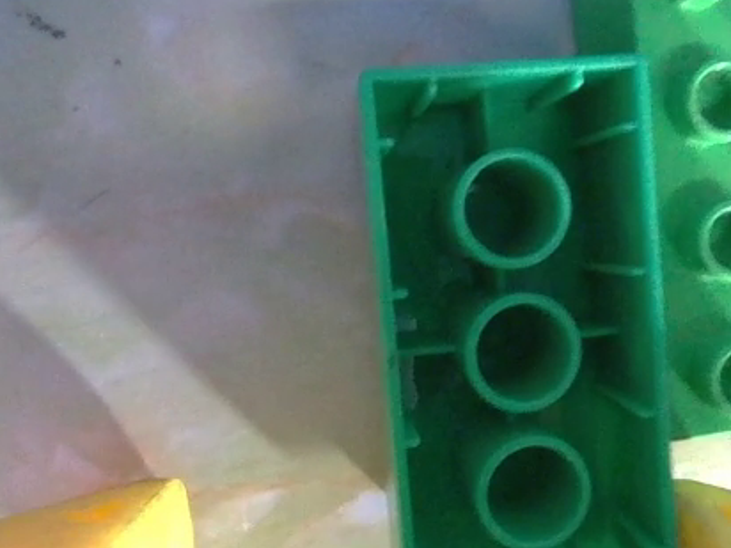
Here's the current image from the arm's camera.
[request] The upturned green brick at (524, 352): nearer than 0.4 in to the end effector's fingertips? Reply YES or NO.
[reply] NO
